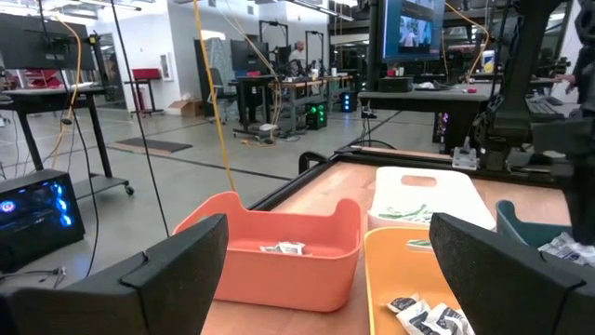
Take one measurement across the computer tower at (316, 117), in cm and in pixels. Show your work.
Real span ≈ 34.4 cm
Opposite edges: (315, 103), (317, 129)
Apparent span = √((317 - 315)² + (129 - 103)²) = 26 px
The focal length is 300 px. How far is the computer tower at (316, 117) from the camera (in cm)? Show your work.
Depth = focal length × real span / apparent span = 300 × 34.4 / 26 = 396.9 cm
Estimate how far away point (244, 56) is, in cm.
377.9
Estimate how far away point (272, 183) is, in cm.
249.2
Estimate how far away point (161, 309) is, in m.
0.066
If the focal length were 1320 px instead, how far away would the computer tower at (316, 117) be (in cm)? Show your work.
Depth = focal length × real span / apparent span = 1320 × 34.4 / 26 = 1746.5 cm
